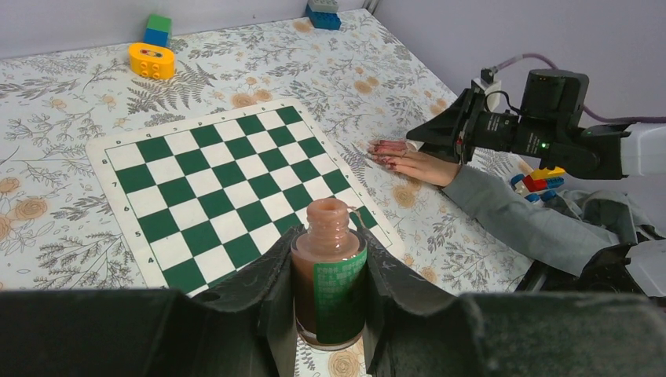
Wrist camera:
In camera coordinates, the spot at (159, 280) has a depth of 38 cm.
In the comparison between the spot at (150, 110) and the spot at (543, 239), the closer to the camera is the spot at (150, 110).
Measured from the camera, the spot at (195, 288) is 38 cm away.
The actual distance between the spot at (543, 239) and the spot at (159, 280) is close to 59 cm.
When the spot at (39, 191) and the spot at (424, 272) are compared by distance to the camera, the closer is the spot at (39, 191).
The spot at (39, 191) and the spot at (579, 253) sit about 77 cm from each other.
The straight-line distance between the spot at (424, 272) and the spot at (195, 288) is 32 cm.
